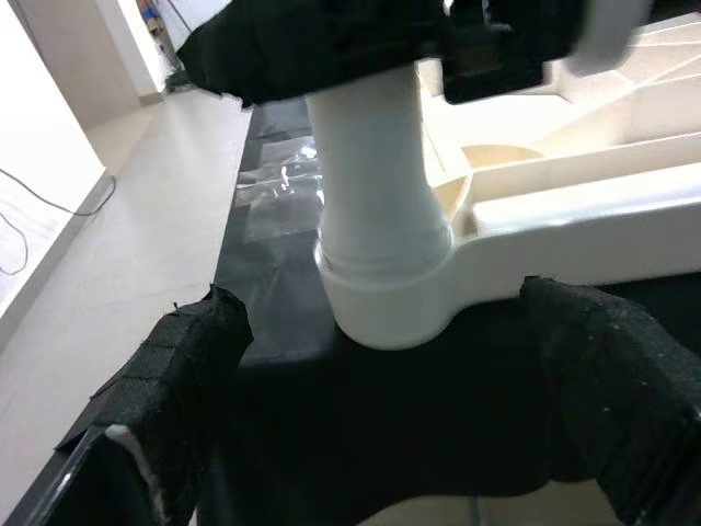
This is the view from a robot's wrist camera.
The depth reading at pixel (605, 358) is 7.3cm.
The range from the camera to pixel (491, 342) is 19.0cm.
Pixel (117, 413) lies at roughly 6.1cm from the camera.
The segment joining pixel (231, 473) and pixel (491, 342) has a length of 13.5cm.
